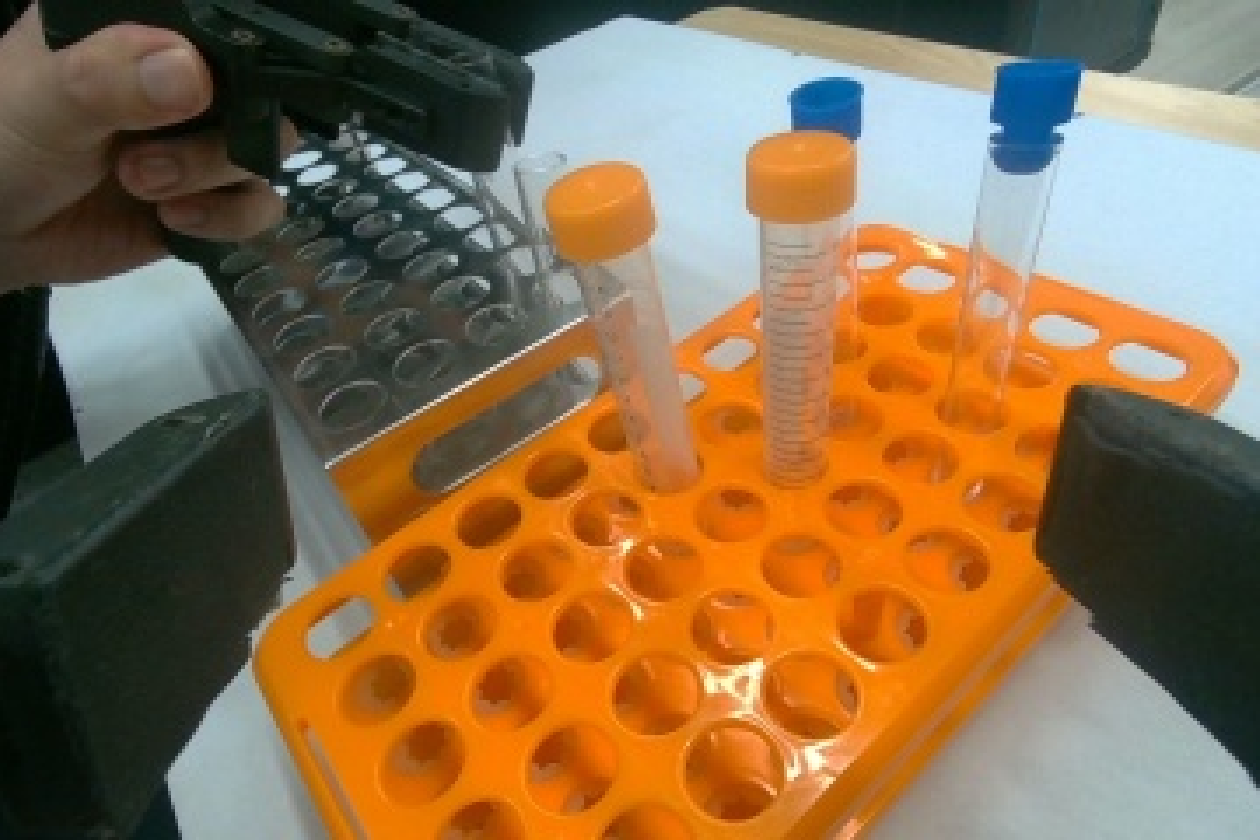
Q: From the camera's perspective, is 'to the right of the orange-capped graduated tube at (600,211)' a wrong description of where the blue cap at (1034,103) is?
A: No
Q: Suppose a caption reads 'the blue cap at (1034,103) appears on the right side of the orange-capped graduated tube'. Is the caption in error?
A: No
